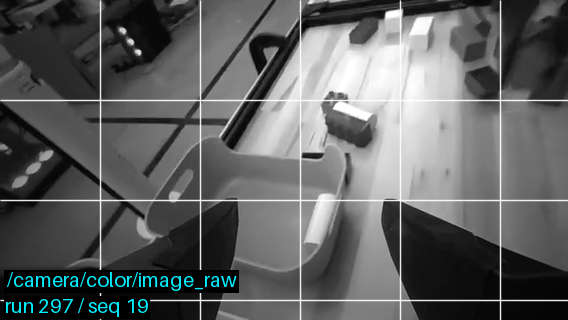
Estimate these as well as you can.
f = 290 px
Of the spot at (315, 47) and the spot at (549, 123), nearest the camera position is the spot at (549, 123).
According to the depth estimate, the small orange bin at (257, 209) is 373 millimetres from the camera.
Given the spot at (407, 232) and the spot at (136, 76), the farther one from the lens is the spot at (136, 76).
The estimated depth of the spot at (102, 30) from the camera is 3071 millimetres.
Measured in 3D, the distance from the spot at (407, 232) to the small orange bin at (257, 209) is 296 millimetres.
